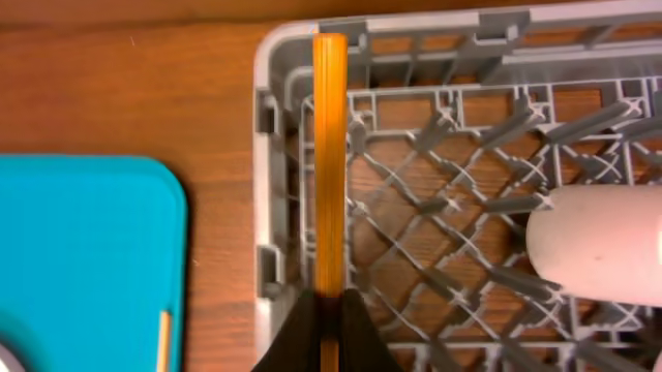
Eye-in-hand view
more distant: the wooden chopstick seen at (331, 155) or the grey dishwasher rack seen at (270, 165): grey dishwasher rack
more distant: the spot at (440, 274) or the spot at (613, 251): spot at (440, 274)
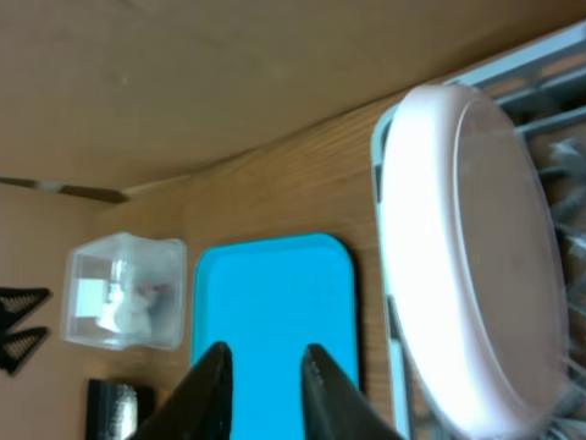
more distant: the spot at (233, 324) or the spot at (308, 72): spot at (233, 324)
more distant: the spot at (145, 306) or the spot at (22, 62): spot at (145, 306)
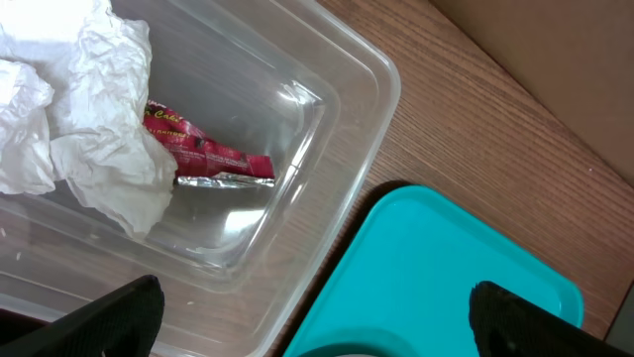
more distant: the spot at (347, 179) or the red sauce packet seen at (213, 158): red sauce packet seen at (213, 158)
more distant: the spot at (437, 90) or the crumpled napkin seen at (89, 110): spot at (437, 90)
